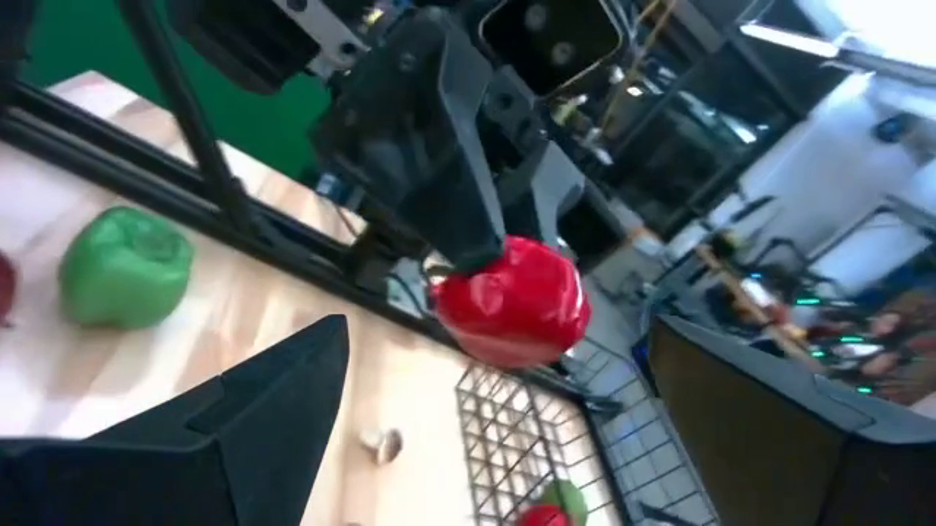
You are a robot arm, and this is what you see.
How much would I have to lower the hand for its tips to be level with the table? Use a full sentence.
The fingertips are 10.8 inches off the table.
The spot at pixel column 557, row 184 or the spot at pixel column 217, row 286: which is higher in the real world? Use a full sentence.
The one that's higher is the spot at pixel column 557, row 184.
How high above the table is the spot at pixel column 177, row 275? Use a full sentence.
Measured up from the table, the spot at pixel column 177, row 275 is at 2.7 inches.
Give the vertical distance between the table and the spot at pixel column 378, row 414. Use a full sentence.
Relative to the table, the height of the spot at pixel column 378, row 414 is 0.0 inches.
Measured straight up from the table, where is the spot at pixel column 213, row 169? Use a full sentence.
Relative to the table, the height of the spot at pixel column 213, row 169 is 2.7 inches.
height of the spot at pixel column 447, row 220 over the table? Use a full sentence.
The spot at pixel column 447, row 220 is 11.1 inches above the table.
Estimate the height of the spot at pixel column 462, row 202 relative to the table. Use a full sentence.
Measured up from the table, the spot at pixel column 462, row 202 is at 11.3 inches.
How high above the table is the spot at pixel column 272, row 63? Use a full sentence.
Measured up from the table, the spot at pixel column 272, row 63 is at 10.6 inches.
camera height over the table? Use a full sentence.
The camera is 12.8 inches above the table.
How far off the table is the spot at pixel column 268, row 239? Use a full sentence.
Relative to the table, the height of the spot at pixel column 268, row 239 is 0.9 inches.
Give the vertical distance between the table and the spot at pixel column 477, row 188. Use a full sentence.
The spot at pixel column 477, row 188 is 11.5 inches above the table.
